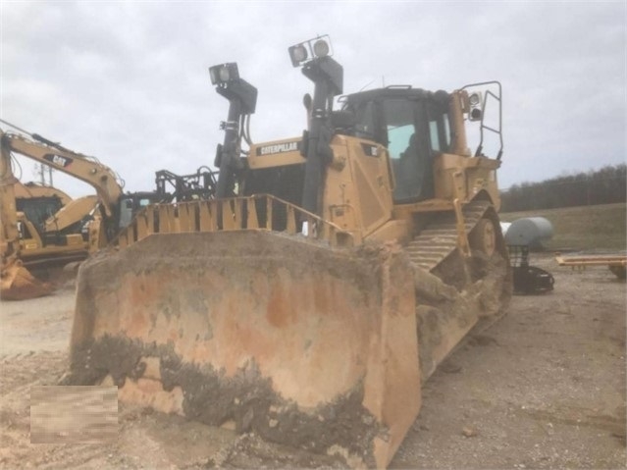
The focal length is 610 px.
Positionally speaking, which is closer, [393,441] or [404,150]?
[393,441]

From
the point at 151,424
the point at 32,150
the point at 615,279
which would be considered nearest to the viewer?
the point at 151,424

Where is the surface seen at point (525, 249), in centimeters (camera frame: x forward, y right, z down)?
(905, 317, 22)

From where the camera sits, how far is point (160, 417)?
407 cm

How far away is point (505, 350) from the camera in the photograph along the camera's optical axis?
5668 mm

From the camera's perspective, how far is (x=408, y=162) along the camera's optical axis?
640 cm

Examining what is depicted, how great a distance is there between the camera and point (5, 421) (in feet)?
13.7

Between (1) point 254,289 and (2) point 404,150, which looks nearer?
(1) point 254,289

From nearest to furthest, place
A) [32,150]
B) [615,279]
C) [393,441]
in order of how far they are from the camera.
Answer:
[393,441], [615,279], [32,150]

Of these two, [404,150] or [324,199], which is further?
[404,150]

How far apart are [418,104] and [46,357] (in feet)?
15.6

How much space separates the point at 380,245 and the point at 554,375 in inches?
91.5

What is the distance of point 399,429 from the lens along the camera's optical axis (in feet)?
11.2

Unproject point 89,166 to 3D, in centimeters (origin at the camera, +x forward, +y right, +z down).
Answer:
(1460, -540, -166)

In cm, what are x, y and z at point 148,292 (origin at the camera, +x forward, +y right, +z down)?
(465, -127, 44)

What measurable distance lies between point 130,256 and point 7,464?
1.77 meters

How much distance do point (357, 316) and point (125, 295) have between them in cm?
212

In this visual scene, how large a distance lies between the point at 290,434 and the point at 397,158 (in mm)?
3647

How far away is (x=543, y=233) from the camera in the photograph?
62.4 feet

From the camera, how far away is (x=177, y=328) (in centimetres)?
443

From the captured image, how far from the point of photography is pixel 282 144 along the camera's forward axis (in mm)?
5621

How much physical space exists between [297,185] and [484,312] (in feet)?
6.64

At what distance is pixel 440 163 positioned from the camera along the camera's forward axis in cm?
650
